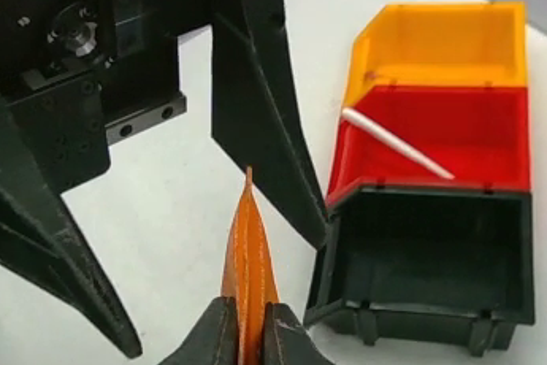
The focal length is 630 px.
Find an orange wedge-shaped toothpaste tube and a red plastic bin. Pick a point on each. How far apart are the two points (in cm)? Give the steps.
Orange wedge-shaped toothpaste tube: pixel (249, 280), depth ≈ 12.7 cm
Red plastic bin: pixel (474, 129), depth ≈ 61.4 cm
Gap in the image plane ≈ 24.2 cm
Depth gap = 61.4 − 12.7 = 48.7 cm
Total distance = √(gap in the image plane² + depth gap²) = √(24.2² + 48.7²) = 54.4 cm
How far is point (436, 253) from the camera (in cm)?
58.1
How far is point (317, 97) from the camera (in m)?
0.726
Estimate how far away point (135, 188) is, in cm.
70.1
